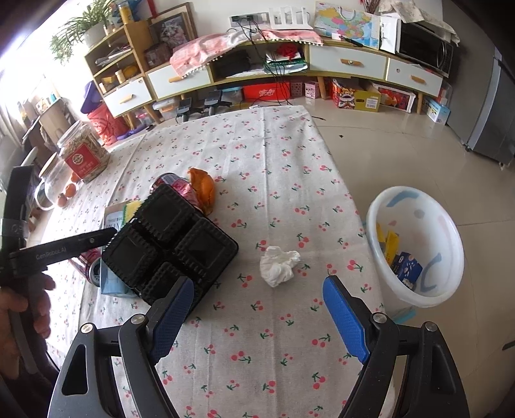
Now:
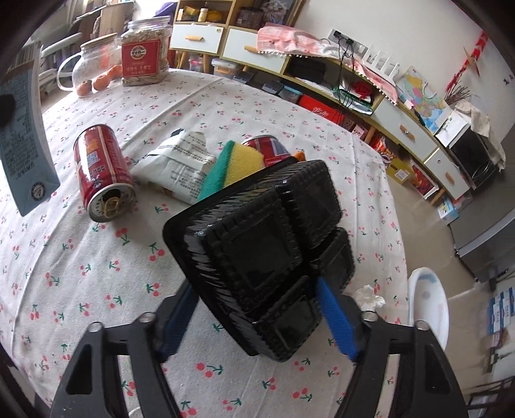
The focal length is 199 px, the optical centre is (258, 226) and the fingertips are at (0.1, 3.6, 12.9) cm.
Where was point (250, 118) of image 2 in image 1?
[168, 158]
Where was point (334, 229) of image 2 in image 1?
[185, 223]
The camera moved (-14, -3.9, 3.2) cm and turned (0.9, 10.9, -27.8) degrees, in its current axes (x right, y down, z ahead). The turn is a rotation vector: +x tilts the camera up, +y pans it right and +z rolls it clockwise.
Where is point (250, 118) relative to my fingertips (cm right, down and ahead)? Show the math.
Match in image 1: (168, 158)
Lens distortion: too large to triangulate
Depth ≈ 27.8 cm
Right of the camera ≈ -1.4 cm
Down from the camera ≈ -17.0 cm
Offset = (right, down, depth) − fingertips = (-1.4, -17.0, 27.8) − (0.1, 3.6, 12.9) = (-1.5, -20.6, 14.9) cm
Between the fingers? no
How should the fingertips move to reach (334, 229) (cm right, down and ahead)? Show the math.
Match in image 1: (185, 223)
Lens distortion: small
Corrected for the turn = (185, 223) rotated by (-0.9, -10.9, 27.8) degrees = (150, 180)
Parallax in x = 150 − 334 = -184 px
Pixels from centre = 150 − 258 = -108 px
Depth = (focal length × move right − pixels from centre × move ahead) / parallax = (199 × (-14) − (-108) × 3.2) / (-184) = (-2786 − (-345.6)) / (-184) = -2440.4 / (-184) = 13.3 cm
Right of the camera ≈ 5.3 cm
Down from the camera ≈ 0.2 cm
Offset = (right, down, depth) − fingertips = (5.3, 0.2, 13.3) − (0.1, 3.6, 12.9) = (5.2, -3.4, 0.4) cm
Between the fingers? no
